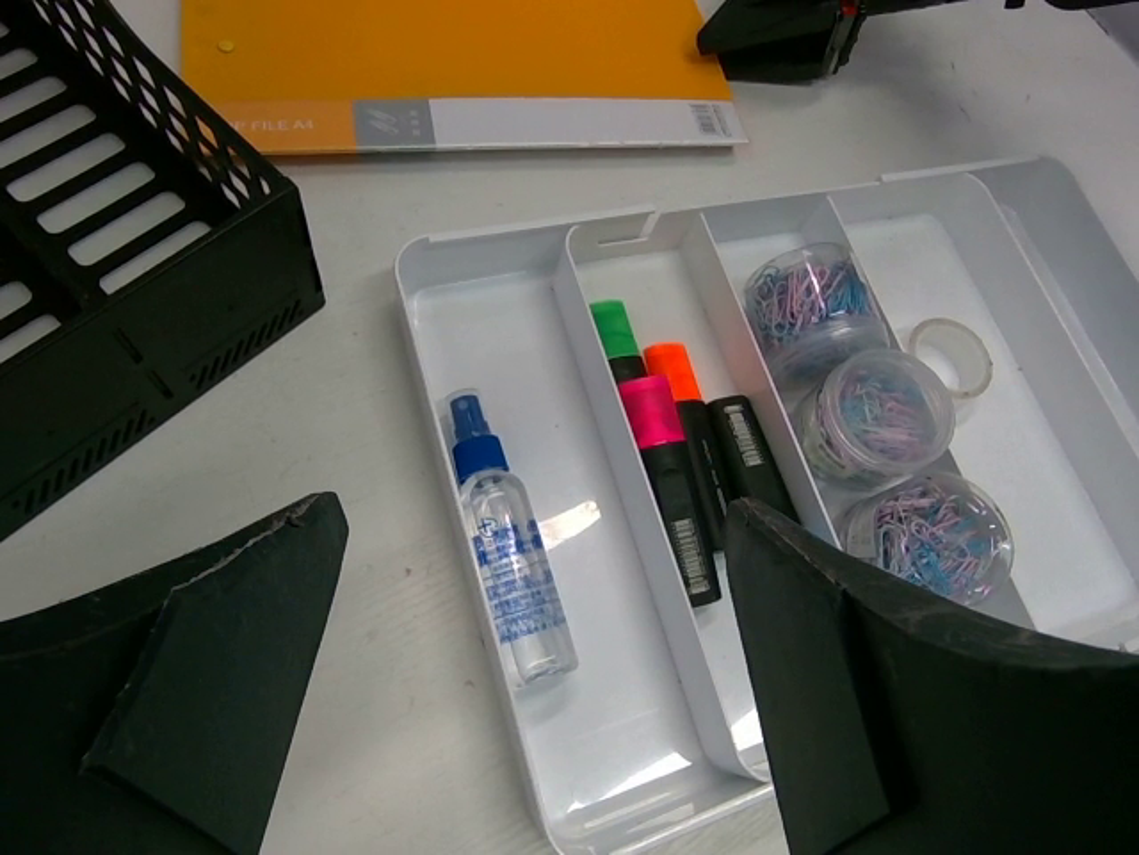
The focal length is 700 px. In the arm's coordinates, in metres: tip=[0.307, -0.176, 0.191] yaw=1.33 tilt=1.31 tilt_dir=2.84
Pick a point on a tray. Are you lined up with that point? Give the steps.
Tray: pixel (643, 743)
Spot straight below the gripper: (474, 623)
Offset right in the image ≈ 0.076 m
Offset up in the image ≈ -0.045 m
Image right, in the arm's axes = (cos(yaw), sin(yaw)) = (cos(1.33), sin(1.33)) = (0.238, 0.971)
Image up, in the arm's axes = (-sin(yaw), cos(yaw)) = (-0.971, 0.238)
Move = offset right × image right + offset up × image up = 0.076 × (0.238, 0.971) + (-0.045) × (-0.971, 0.238) = (0.062, 0.063) m
Target = tip + move = (0.307, -0.176) + (0.062, 0.063) = (0.369, -0.113) m
Distance to move = √(0.062² + 0.063²) = 0.088 m
Lined up (within 0.02 m)? 0.088 ≥ 0.02, so no
